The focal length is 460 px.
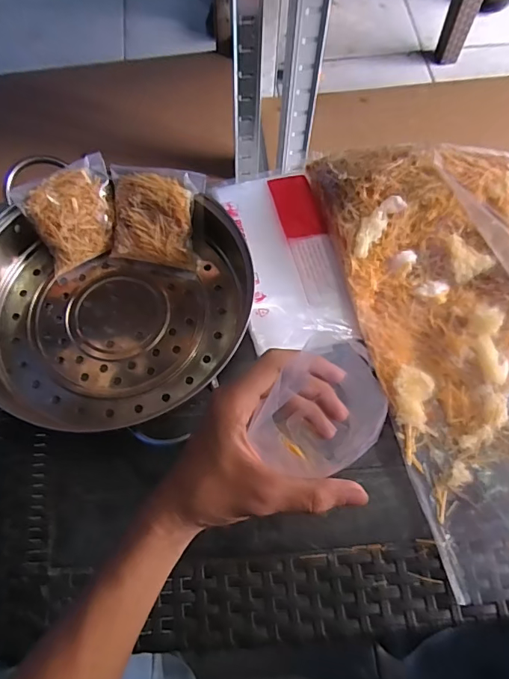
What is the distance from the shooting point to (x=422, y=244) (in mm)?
456

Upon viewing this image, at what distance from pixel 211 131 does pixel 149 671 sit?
76.4cm

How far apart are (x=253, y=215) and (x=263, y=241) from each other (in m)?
0.037

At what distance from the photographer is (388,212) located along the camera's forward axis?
437 millimetres

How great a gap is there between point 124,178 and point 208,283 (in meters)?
0.129

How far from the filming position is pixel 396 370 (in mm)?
415

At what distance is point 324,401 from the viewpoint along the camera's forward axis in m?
0.307

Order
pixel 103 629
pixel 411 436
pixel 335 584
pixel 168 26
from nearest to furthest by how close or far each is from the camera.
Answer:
pixel 103 629 → pixel 335 584 → pixel 411 436 → pixel 168 26

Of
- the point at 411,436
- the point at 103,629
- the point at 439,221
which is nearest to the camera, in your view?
the point at 103,629

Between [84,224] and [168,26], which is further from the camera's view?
[168,26]

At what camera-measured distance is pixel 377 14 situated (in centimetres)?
142.0

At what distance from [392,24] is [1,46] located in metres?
1.100

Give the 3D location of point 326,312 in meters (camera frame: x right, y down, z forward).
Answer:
(0.067, -0.024, 0.445)

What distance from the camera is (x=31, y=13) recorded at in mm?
1423

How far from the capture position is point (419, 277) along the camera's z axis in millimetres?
452

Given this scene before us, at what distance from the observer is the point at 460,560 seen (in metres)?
0.370

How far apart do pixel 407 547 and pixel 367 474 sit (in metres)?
0.064

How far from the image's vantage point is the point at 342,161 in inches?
19.34

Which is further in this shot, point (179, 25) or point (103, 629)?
point (179, 25)

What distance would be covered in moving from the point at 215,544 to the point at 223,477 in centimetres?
12.8

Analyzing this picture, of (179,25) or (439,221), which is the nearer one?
(439,221)

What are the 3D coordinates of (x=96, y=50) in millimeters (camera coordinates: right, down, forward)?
(-442, -797, 1330)

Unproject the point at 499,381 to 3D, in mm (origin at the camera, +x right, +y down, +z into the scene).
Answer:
(215, 38, 417)
